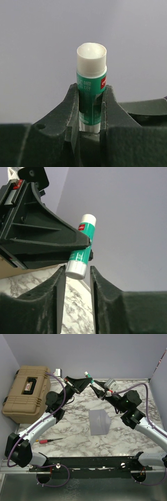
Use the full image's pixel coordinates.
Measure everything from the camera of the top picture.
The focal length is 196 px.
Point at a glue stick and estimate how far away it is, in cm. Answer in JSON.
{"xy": [91, 62], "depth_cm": 11.4}
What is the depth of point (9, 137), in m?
0.034
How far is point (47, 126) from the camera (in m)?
0.073
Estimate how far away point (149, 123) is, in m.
0.211
